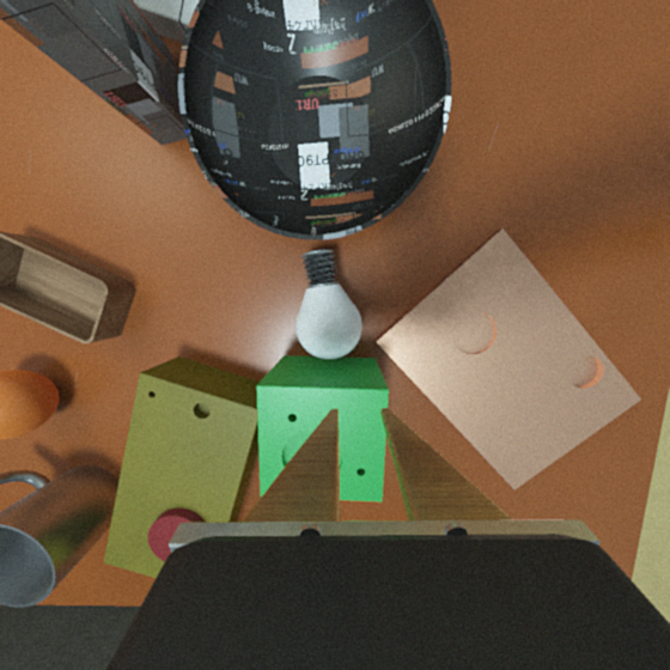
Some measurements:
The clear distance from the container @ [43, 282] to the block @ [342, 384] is 144 mm.
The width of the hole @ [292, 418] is 6 mm.
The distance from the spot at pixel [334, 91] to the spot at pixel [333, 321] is 176 mm.
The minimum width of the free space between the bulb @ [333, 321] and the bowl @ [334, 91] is 7 mm.
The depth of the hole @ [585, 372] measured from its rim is 5 mm.
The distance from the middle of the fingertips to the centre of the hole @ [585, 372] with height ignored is 202 mm.
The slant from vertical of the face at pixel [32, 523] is 1 degree.
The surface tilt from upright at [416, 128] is 46 degrees.
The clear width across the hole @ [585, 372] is 29 mm.
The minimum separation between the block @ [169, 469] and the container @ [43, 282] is 56 mm.
